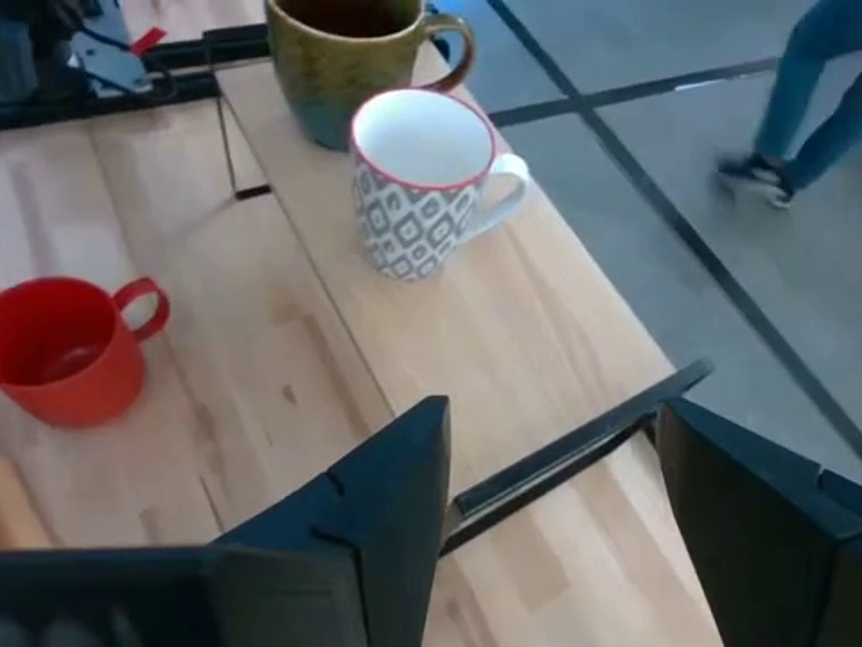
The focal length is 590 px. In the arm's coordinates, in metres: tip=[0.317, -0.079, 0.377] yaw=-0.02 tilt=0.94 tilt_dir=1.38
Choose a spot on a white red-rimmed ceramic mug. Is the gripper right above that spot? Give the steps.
White red-rimmed ceramic mug: at (422, 146)
Going straight down, the gripper lands at: (415, 622)
Offset right in the picture ≈ -0.036 m
Offset up in the picture ≈ 0.225 m
Picture right, in the arm's axes = (cos(yaw), sin(yaw)) = (cos(-0.02), sin(-0.02)) = (1.000, -0.020)
Picture up, in the arm's axes = (-sin(yaw), cos(yaw)) = (0.020, 1.000)
Move = offset right × picture right + offset up × picture up = -0.036 × (1.000, -0.020) + 0.225 × (0.020, 1.000) = (-0.032, 0.226) m
New position = tip + move = (0.317, -0.079) + (-0.032, 0.226) = (0.285, 0.147) m
Distance to move = √((-0.032)² + 0.226²) = 0.228 m
Lined up (within 0.02 m)? 0.228 ≥ 0.02, so no
